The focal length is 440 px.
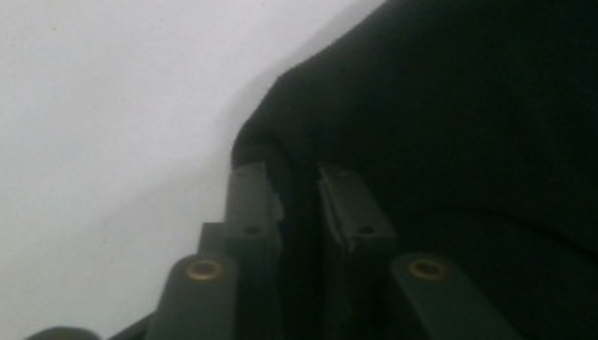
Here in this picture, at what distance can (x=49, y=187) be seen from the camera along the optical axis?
0.100 metres

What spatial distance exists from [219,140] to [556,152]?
0.341ft

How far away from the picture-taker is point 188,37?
127 mm

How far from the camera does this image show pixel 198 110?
0.119m

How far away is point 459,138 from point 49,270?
11.4cm

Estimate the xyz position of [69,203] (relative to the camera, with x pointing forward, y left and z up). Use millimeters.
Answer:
(100, 56, -8)

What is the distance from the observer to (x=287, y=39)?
5.39 inches

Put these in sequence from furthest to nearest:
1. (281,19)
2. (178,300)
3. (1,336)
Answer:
(281,19) > (1,336) > (178,300)

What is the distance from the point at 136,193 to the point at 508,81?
12.2 centimetres

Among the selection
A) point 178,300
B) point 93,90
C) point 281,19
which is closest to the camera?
point 178,300

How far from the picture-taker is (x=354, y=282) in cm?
7.7

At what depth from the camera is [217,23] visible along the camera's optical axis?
132mm

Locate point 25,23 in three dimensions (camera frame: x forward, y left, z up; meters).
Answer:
(0.113, 0.076, 0.041)

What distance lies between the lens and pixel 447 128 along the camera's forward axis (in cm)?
13.1

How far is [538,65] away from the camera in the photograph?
16.0 centimetres

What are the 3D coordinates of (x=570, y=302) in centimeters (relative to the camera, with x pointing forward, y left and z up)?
(11.9, -6.9, -3.4)

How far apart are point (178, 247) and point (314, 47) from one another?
0.240ft

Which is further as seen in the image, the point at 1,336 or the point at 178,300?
the point at 1,336

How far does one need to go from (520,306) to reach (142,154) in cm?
10.1

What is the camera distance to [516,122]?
0.144 meters

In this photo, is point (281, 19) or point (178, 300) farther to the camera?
point (281, 19)

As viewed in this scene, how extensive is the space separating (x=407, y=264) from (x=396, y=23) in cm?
9.2

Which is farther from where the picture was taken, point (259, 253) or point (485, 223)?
point (485, 223)
